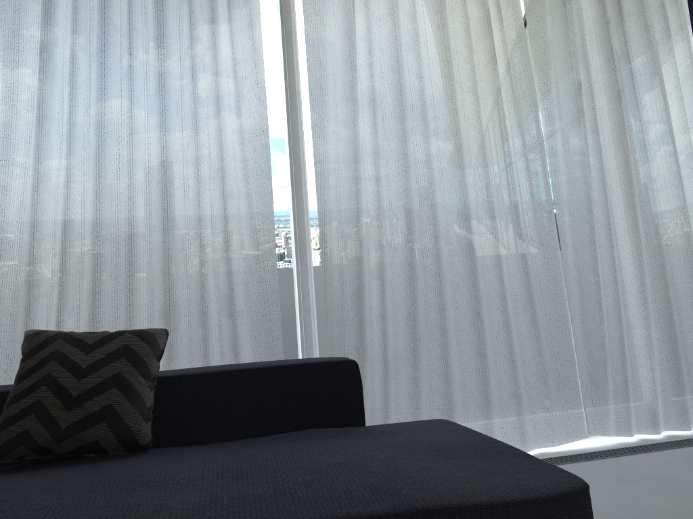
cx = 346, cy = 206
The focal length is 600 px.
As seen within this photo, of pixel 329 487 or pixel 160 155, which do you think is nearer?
pixel 329 487

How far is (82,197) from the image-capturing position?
8.14 feet

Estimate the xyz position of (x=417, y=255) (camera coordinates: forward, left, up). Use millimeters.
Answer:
(2612, -312, -214)

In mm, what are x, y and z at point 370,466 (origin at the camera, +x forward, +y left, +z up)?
(1242, -50, -542)

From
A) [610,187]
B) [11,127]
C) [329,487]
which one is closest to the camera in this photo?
[329,487]

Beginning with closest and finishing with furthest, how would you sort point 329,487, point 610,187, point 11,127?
1. point 329,487
2. point 11,127
3. point 610,187

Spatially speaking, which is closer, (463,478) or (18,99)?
(463,478)

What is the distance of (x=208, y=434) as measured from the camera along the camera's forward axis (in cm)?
175

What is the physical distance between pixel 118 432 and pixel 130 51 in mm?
1684

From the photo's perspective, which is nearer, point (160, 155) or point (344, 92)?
point (160, 155)

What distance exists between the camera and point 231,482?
3.87 ft

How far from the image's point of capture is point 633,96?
2.99 meters

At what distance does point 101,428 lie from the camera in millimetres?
1512

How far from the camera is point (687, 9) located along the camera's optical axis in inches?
125

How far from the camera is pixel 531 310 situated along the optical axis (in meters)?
2.63

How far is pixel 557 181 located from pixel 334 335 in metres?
1.27

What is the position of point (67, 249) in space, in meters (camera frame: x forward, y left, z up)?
(2.38, 1.11, -0.17)

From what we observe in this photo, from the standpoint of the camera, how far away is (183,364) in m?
2.40

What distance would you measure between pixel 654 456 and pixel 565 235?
968 millimetres

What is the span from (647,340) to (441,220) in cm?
109

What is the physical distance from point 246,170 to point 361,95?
64 cm

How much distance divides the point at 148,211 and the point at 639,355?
2.28m

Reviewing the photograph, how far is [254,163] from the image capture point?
103 inches
